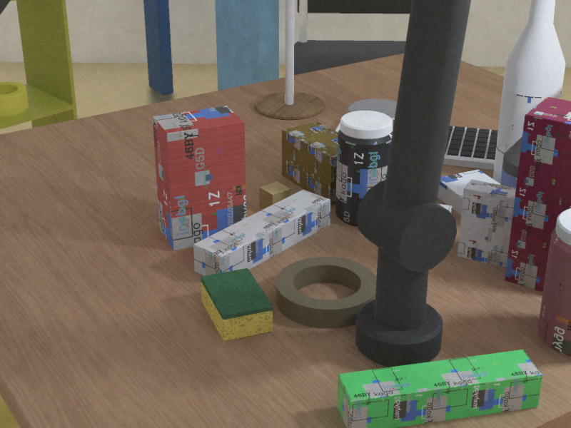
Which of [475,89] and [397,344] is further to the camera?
[475,89]

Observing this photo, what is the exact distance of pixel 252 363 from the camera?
3.168 feet

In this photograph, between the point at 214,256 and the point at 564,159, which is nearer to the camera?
the point at 564,159

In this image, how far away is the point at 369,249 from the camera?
1.179 metres

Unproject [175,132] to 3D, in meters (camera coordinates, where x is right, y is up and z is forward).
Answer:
(-0.127, 0.095, 1.107)

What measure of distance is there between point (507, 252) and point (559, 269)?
0.185 meters

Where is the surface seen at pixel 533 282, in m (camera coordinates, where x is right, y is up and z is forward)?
(0.283, -0.078, 1.090)

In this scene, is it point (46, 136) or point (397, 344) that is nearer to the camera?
point (397, 344)

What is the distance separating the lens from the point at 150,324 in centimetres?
102.9

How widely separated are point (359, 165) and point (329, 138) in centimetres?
13.5

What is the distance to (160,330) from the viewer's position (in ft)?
3.340

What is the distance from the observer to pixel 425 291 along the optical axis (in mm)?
950

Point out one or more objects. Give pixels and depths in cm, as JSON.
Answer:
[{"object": "box", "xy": [486, 222], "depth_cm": 112.6}]

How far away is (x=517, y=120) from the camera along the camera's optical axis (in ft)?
4.120

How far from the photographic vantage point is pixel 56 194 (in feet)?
4.322

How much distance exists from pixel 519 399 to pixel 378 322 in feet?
0.518

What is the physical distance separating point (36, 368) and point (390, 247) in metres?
0.374

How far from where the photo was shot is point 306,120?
1571mm
